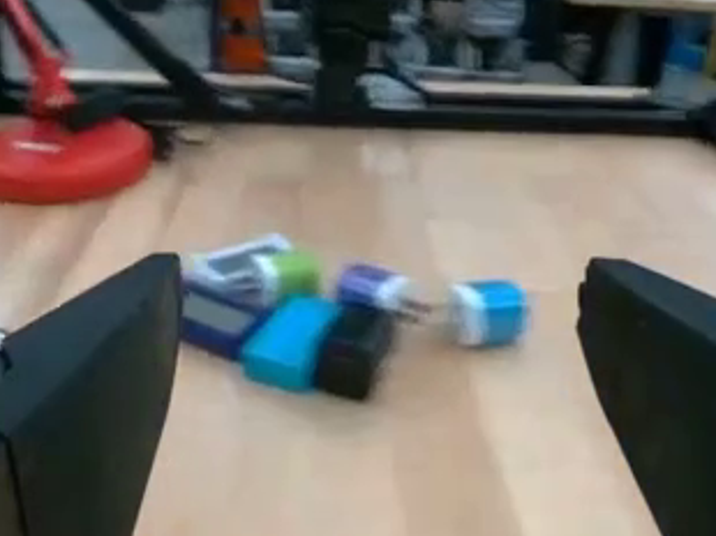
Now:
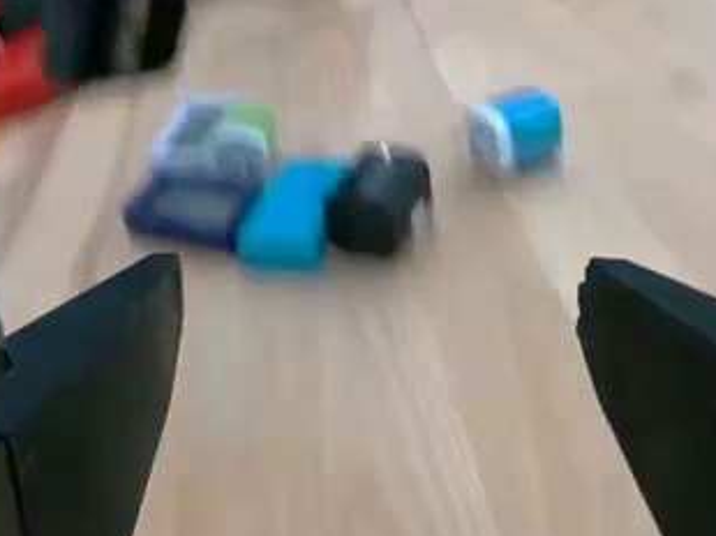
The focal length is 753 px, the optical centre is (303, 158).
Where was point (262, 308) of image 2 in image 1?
[251, 414]
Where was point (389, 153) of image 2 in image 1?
[378, 306]
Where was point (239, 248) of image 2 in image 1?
[242, 360]
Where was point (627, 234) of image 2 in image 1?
[561, 418]
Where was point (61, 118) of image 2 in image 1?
[101, 214]
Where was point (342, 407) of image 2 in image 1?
[305, 508]
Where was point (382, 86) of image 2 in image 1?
[383, 249]
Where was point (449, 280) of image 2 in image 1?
[410, 424]
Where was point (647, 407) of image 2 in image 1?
on the gripper
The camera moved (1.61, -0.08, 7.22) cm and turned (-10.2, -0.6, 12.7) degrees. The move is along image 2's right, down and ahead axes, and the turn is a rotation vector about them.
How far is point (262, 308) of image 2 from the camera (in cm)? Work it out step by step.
In image 1: (251, 414)
Lens distortion: small
Corrected for the turn = (251, 414) rotated by (10.2, 0.6, -12.7) degrees = (302, 277)
Parallax in x = 302 - 262 = 40 px
Pixels from centre = 302 - 303 = -1 px
Depth = (focal length * move right - pixels from centre * move ahead) / parallax = (753 * 1.61 - (-1) * 7.22) / 40 = (1212.33 - (-7.22)) / 40 = 1219.55 / 40 = 30.5 cm
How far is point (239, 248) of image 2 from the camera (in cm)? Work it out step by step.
In image 1: (242, 360)
Lens distortion: small
Corrected for the turn = (242, 360) rotated by (10.2, 0.6, -12.7) degrees = (282, 230)
Parallax in x = 282 - 239 = 43 px
Pixels from centre = 282 - 303 = -21 px
Depth = (focal length * move right - pixels from centre * move ahead) / parallax = (753 * 1.61 - (-21) * 7.22) / 43 = (1212.33 - (-151.62)) / 43 = 1363.95 / 43 = 31.7 cm
